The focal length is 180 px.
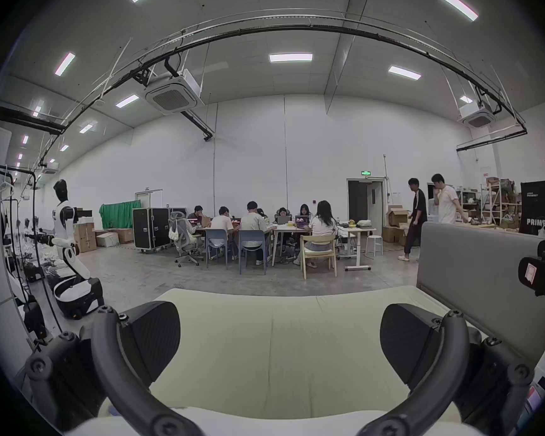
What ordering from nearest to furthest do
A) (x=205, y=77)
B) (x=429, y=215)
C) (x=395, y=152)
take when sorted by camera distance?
(x=429, y=215)
(x=205, y=77)
(x=395, y=152)

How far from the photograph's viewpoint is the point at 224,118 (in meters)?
5.864

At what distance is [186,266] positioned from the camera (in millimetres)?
3411

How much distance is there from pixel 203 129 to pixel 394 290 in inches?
244.00

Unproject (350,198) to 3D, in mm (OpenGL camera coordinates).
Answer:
(2870, 722, -6209)

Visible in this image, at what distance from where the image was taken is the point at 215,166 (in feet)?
19.599

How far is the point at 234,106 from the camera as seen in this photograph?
5.806 meters

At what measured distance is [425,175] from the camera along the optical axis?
209.63 inches

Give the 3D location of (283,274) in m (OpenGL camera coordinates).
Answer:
(0.188, -0.979, -3.014)

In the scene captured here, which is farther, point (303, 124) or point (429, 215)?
point (303, 124)

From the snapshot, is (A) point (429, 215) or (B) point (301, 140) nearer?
(A) point (429, 215)

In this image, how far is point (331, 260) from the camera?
3316 millimetres

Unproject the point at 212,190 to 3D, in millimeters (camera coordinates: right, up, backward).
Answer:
(-2106, 960, -6024)

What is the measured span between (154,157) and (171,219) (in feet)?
15.667

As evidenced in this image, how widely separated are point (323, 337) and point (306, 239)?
204.0cm

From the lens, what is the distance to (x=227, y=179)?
5959mm

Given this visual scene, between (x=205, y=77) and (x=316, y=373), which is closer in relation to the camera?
(x=316, y=373)

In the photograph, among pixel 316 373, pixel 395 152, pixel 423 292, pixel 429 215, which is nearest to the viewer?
pixel 316 373

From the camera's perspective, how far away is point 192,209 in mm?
6132

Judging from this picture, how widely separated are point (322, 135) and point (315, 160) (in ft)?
3.166

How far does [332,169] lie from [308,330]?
564.4 cm

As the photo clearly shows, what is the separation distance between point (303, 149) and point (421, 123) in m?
5.567

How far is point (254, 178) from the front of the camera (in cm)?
587.6
